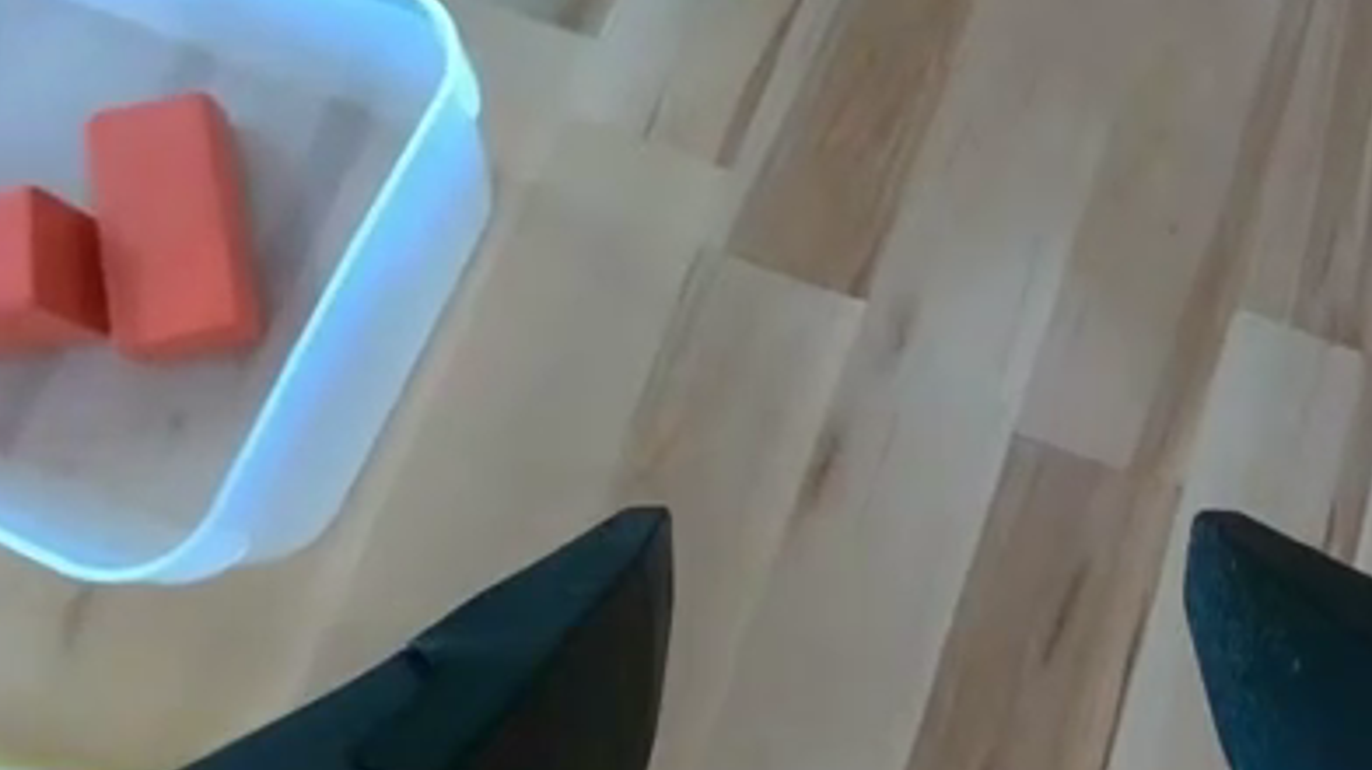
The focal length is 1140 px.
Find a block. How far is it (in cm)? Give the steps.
Location: (159, 145)
Opposite edges: (154, 103), (193, 359)
Size in pixels = sqrt((193 - 154)**2 + (359 - 103)**2) = 259 px
Real size ~ 6.1 cm
Depth = focal length * real size / size in pixels = 1140 * 6.1 / 259 = 26.8 cm
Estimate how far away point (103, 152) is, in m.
0.26
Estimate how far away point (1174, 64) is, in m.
0.30
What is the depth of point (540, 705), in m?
0.07
